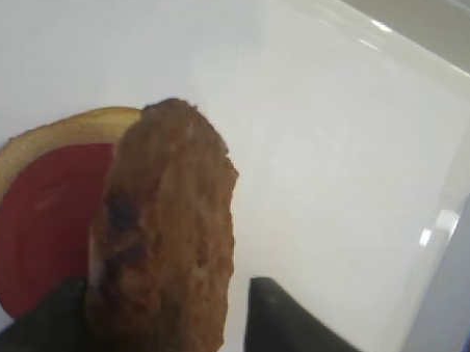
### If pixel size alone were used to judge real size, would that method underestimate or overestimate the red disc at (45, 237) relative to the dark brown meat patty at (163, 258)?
underestimate

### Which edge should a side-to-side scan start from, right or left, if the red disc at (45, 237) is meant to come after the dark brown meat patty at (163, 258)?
right

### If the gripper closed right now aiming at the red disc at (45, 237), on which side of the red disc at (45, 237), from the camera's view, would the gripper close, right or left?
right

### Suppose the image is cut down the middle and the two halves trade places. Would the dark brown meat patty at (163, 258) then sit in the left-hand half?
no

